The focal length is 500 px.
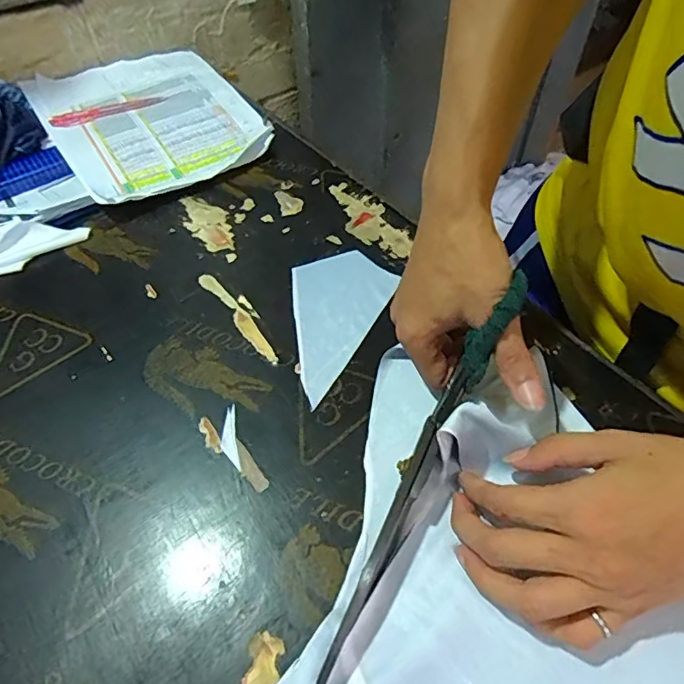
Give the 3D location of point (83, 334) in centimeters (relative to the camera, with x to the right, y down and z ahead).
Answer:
(-22.4, -0.7, 43.1)

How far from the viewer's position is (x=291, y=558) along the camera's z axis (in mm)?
321

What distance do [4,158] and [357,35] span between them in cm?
54.5

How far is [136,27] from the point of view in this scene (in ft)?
2.133

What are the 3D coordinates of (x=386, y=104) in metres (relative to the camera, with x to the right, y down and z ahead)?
(0.083, -0.450, 0.929)

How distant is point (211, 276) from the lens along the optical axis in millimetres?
469

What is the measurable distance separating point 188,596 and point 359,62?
0.812 meters

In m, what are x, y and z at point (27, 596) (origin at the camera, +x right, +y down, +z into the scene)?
(-0.191, 0.154, 0.308)

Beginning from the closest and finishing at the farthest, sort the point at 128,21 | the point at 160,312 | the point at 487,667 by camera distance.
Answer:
the point at 487,667 < the point at 160,312 < the point at 128,21

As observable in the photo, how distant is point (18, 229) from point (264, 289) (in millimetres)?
261

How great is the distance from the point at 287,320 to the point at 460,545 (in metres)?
0.220

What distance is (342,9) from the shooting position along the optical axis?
731 millimetres

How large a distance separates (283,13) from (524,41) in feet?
2.079

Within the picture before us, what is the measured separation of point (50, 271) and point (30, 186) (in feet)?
0.432

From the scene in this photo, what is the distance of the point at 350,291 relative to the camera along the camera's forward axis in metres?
0.449

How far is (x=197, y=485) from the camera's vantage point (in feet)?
1.144

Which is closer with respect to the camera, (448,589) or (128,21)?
(448,589)

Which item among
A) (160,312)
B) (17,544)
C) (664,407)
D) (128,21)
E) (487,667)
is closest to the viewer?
(487,667)

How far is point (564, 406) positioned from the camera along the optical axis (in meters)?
0.372

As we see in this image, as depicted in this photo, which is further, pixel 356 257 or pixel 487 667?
pixel 356 257

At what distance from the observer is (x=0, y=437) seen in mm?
376

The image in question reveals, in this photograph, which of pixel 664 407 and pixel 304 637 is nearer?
pixel 304 637

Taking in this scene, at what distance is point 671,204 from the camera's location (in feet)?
0.806
